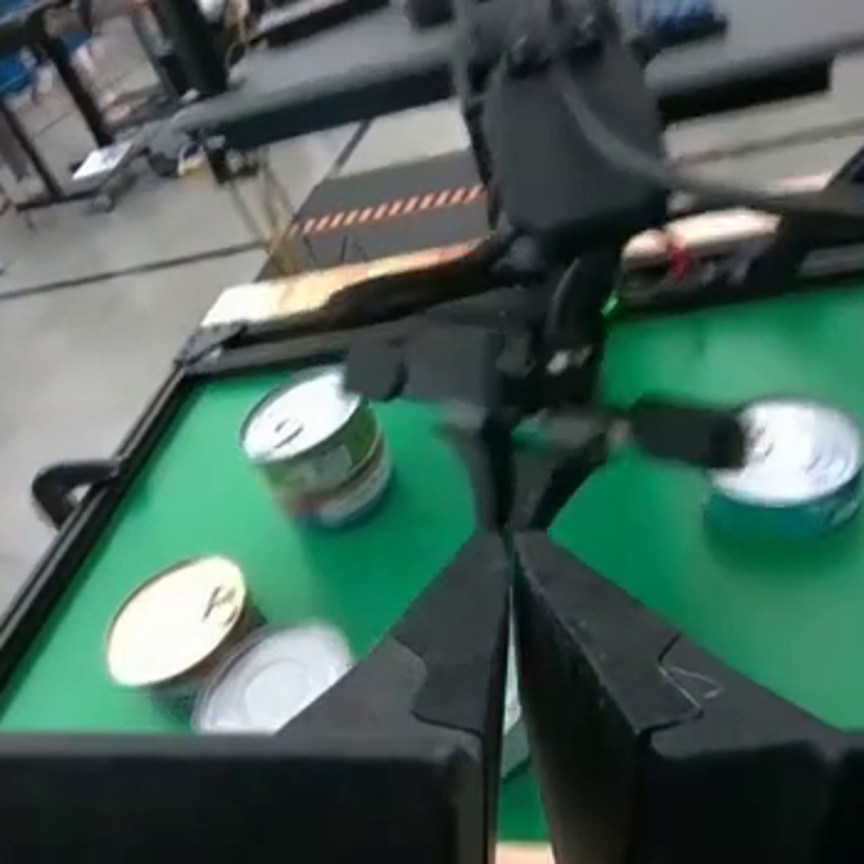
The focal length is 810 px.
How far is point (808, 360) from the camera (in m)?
0.514
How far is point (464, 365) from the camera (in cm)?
29.9
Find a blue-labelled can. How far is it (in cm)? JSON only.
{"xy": [793, 493], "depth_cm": 40.0}
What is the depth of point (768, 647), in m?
0.373
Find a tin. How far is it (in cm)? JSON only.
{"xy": [310, 429], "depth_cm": 49.4}
